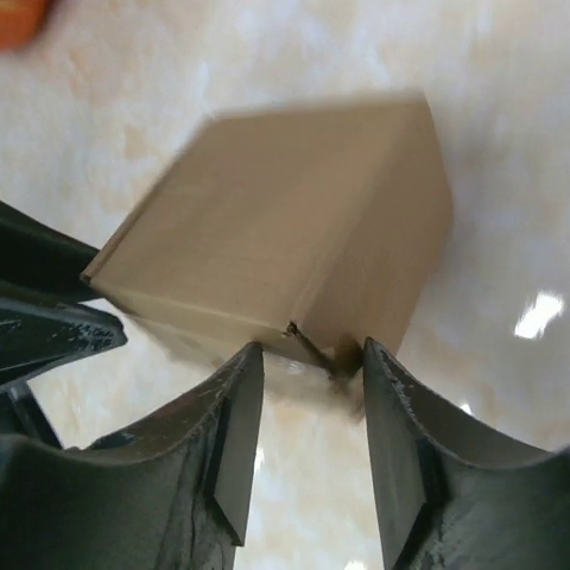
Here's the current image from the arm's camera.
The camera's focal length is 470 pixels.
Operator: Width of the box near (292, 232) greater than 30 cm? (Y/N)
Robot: N
